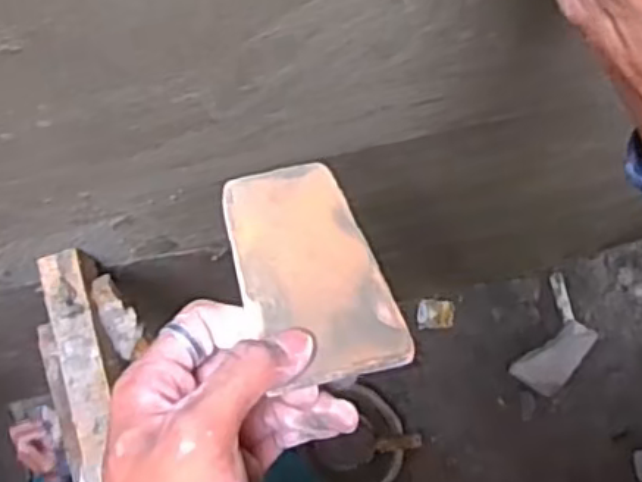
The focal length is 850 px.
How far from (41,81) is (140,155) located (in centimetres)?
14.9

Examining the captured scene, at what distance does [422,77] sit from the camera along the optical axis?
56.1cm

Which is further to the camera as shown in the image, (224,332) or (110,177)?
(110,177)

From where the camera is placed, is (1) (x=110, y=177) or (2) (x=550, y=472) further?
(2) (x=550, y=472)

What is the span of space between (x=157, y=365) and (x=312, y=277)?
0.08 metres

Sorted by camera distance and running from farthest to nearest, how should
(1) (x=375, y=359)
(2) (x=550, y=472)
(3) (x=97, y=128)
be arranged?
(2) (x=550, y=472)
(3) (x=97, y=128)
(1) (x=375, y=359)

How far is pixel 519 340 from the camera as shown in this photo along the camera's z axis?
2.00 meters

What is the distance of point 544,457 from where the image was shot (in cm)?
195.0

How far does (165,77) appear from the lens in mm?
460

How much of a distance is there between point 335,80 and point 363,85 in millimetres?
28

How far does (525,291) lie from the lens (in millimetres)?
1986

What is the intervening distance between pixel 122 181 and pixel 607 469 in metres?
1.66

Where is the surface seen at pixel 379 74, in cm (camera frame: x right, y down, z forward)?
(3.7, -10.5, 53.7)

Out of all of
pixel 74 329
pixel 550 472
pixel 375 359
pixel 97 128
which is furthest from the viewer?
pixel 550 472

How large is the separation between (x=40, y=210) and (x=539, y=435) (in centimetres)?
158.3

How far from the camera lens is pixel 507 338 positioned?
1.99 m

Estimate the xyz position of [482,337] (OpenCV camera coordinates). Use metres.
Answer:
(0.379, 0.226, 1.997)

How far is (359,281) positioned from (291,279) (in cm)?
3.0

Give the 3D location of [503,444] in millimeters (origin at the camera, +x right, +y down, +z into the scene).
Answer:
(420, 469, 1962)

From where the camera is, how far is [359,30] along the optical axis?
46.3 cm

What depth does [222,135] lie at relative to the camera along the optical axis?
56.7cm

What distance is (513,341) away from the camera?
199.5 centimetres

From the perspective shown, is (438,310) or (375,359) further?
(438,310)
